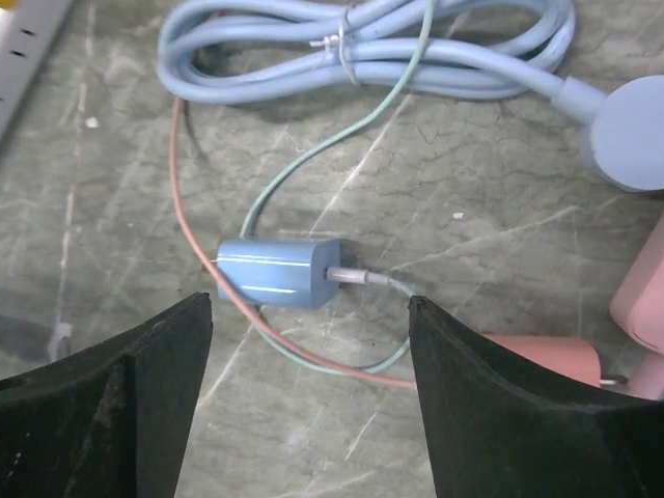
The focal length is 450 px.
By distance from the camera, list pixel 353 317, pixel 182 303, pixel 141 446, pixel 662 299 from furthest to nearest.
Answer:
1. pixel 353 317
2. pixel 662 299
3. pixel 182 303
4. pixel 141 446

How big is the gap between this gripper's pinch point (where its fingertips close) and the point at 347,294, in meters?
0.069

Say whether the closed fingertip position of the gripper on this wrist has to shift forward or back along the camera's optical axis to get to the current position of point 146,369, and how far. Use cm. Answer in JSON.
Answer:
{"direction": "back", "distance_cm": 5.5}

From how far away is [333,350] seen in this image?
0.222 metres

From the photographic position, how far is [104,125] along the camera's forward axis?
24.5cm

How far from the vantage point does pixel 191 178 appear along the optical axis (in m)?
0.233

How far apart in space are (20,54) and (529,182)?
267 mm

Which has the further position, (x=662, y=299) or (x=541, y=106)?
(x=541, y=106)

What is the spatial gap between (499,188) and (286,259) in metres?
0.095

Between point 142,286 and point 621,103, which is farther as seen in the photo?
point 142,286

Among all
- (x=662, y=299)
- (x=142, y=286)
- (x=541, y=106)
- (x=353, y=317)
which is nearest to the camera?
(x=662, y=299)

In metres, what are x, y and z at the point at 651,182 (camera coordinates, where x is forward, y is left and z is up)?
(0.146, -0.103, 0.022)

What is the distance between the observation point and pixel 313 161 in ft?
0.701

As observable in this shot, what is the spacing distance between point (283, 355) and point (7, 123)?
21.6cm

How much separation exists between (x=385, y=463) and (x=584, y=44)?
0.673 ft

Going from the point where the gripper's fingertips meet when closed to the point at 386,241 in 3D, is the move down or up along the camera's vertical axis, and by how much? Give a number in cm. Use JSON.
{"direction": "up", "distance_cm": 2.2}

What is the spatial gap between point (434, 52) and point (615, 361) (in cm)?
14.5

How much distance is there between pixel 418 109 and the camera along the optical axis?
0.198 metres

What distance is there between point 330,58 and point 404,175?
0.059 metres

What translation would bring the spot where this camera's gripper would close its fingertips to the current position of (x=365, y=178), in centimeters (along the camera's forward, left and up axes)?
(5.9, -2.3, 5.0)

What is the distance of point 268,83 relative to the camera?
0.180 meters

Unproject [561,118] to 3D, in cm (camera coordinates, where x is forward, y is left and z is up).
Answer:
(18.2, -9.3, 5.3)

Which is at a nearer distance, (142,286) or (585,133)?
(585,133)

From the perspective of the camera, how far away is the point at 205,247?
9.29 inches

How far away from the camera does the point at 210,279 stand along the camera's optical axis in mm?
238

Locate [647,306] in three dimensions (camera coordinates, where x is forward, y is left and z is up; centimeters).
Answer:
(15.5, -10.9, -2.0)

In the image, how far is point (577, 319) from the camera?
0.190 metres
